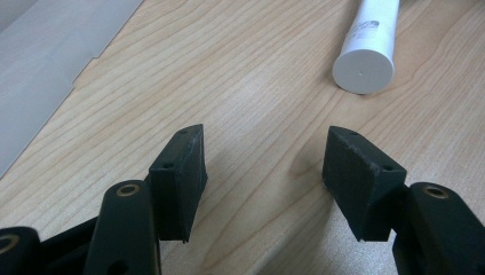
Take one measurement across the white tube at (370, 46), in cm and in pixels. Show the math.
Real span ≈ 2.3 cm
Opposite edges: (343, 44), (394, 48)
Span in the image = √((394 - 343)² + (48 - 44)²) = 51 px
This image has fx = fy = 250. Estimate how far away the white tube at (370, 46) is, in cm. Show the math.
Distance = focal length × real span / span in the image = 250 × 2.3 / 51 = 11.3 cm
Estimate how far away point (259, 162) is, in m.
0.111
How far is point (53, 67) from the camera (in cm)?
13.8
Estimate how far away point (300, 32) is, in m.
0.153
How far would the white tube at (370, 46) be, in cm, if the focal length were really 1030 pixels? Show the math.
Distance = focal length × real span / span in the image = 1030 × 2.3 / 51 = 46.5 cm
